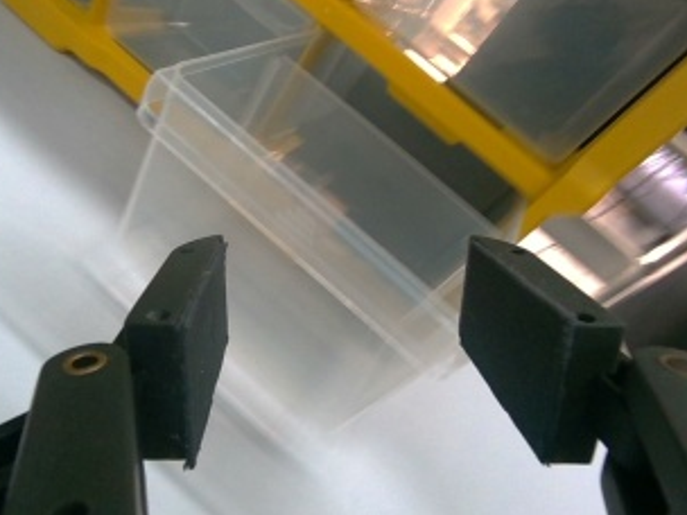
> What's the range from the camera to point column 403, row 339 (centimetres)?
14.0 centimetres
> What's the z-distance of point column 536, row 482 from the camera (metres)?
0.270 metres
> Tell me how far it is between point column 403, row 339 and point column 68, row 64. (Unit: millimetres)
260 millimetres
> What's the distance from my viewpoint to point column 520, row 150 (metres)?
0.209 metres
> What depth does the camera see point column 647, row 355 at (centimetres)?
7.1 centimetres
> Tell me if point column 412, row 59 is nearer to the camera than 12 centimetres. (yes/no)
no
